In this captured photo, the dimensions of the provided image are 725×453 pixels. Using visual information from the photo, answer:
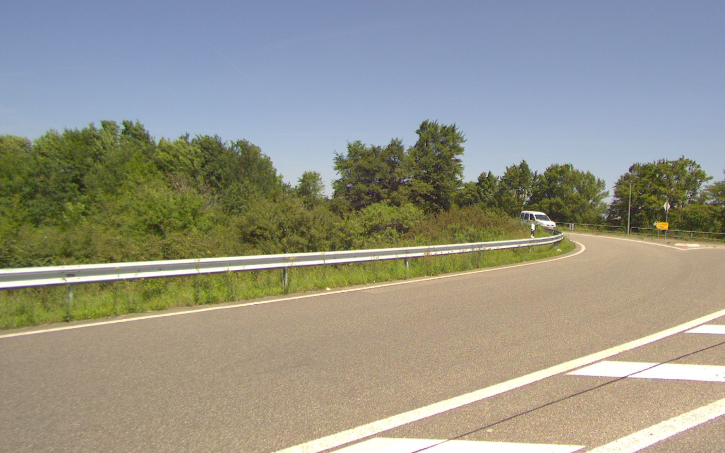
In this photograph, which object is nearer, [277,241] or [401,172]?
[277,241]

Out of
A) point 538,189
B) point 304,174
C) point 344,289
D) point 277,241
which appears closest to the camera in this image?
point 344,289

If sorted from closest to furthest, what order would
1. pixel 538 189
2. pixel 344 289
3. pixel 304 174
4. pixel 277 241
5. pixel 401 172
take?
pixel 344 289, pixel 277 241, pixel 401 172, pixel 538 189, pixel 304 174

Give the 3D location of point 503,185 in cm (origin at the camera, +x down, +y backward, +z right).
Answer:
(-575, -6832, 2064)

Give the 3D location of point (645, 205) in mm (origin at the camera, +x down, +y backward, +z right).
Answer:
(-2318, -52864, 32483)

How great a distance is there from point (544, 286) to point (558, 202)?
5494 centimetres

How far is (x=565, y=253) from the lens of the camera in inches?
723

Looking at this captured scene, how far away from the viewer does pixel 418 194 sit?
4131cm

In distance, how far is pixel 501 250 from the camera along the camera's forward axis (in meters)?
16.3

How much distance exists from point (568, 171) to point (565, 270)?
5310cm

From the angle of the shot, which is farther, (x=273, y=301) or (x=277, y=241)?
(x=277, y=241)

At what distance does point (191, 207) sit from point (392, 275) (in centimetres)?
2358

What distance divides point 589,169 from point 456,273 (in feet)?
181

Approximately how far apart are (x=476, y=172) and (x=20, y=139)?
209 ft

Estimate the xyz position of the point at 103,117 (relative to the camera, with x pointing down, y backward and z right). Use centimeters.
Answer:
(-1470, -6866, -3603)

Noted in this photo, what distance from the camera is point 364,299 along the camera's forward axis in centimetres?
864

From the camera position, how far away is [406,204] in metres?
38.7

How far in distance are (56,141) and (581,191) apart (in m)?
68.3

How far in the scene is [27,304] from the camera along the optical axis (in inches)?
313

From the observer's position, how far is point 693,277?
1126 centimetres

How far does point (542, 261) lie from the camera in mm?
15120

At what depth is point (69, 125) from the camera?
66.5 m

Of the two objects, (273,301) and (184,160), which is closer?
(273,301)
